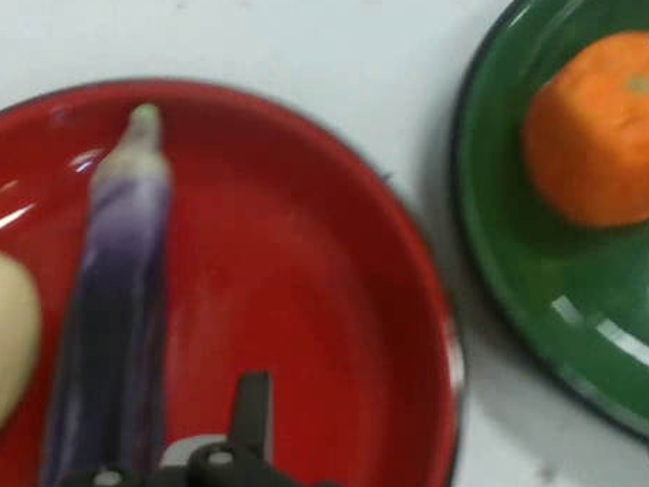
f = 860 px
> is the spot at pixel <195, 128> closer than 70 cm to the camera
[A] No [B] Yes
B
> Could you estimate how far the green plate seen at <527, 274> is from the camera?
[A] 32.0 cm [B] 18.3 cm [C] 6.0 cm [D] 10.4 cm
A
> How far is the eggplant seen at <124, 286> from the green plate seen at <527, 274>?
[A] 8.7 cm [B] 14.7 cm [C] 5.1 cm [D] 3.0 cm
B
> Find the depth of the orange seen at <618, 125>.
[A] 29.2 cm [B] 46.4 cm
A
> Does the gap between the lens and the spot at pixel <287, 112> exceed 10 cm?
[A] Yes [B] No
A
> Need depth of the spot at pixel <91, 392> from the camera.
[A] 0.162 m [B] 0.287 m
B
